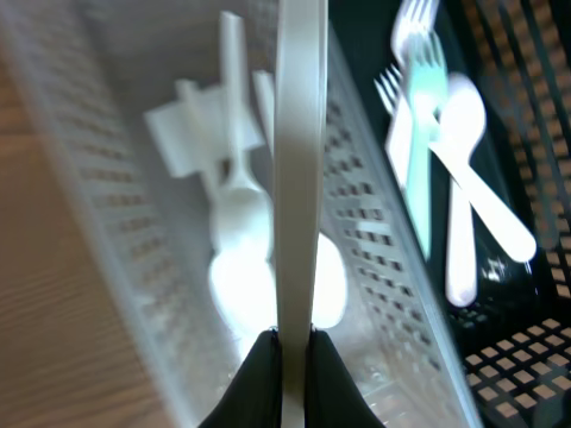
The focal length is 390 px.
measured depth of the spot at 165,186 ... 24.8 cm
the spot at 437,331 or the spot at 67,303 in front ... the spot at 437,331
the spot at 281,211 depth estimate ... 7.8 cm
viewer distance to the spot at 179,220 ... 25.0 cm
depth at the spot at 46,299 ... 24.1 cm
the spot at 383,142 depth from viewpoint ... 25.1 cm
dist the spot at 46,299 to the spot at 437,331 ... 22.8 cm
